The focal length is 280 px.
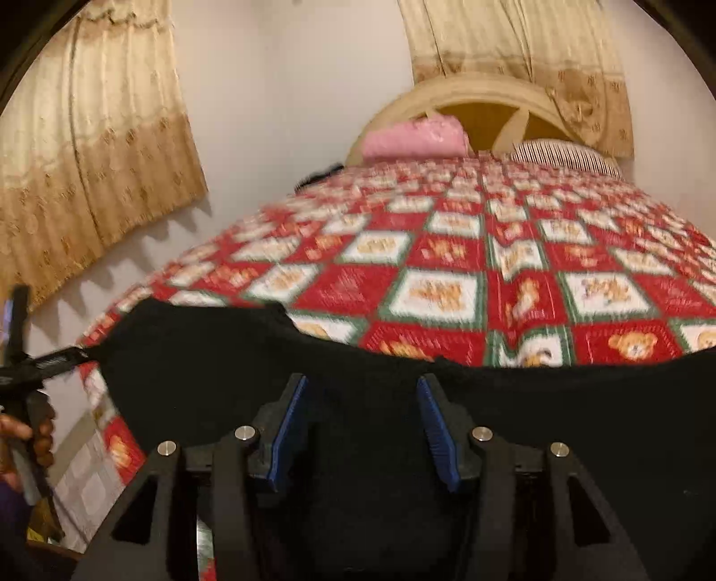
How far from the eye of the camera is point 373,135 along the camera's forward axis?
1299 millimetres

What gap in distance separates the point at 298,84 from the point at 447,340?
2.264 metres

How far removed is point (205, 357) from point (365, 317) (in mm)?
137

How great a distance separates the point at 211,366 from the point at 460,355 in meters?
0.180

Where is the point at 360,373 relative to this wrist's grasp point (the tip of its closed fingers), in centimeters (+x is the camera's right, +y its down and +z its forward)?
(-0.1, -0.1, 1.9)

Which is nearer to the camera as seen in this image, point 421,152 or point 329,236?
point 329,236

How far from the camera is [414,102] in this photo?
1.346 m

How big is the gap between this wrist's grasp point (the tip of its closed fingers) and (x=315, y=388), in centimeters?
3.1

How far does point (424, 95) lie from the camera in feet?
4.251

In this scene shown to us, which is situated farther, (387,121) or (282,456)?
(387,121)

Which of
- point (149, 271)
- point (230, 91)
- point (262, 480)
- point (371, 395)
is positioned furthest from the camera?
point (230, 91)

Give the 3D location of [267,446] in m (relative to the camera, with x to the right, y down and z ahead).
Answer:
(-0.026, 0.040, 0.069)

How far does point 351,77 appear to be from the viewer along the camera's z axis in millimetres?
1413

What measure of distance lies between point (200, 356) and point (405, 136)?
1.413m

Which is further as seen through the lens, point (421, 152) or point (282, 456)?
point (421, 152)

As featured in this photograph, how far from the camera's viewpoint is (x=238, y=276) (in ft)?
1.217

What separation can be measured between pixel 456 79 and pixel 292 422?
6.113 feet

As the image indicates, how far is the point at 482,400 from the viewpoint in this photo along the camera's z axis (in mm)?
116

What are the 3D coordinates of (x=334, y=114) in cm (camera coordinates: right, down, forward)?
(-18.0, -137.9, 161.8)

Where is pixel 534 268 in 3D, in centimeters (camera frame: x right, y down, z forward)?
(17.9, -4.1, 24.2)

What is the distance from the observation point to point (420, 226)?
385 millimetres

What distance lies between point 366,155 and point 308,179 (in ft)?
1.607

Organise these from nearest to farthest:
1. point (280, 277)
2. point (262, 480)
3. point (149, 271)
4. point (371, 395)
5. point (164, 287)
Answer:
point (262, 480) < point (371, 395) < point (280, 277) < point (164, 287) < point (149, 271)

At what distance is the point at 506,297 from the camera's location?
222 millimetres

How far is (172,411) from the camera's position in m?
0.156

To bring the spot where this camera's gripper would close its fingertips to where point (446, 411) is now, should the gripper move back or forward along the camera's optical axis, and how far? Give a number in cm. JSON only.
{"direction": "back", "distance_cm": 4.3}

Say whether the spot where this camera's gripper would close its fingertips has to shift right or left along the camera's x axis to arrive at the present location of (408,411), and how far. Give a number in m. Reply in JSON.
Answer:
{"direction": "right", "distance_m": 0.022}
